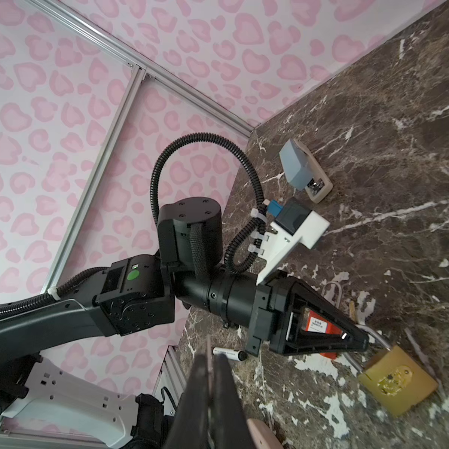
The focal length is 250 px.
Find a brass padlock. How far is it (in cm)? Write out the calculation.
Position in the image: (398, 382)
Edges: (367, 388), (403, 350)
Apparent span = sqrt((403 - 367)**2 + (388 - 350)**2) = 52 px
True span ~ 4.7 cm
Depth = focal length * true span / apparent span = 250 * 4.7 / 52 = 22.6 cm
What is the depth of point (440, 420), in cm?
20.7
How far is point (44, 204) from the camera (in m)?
0.698
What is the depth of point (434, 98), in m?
0.309
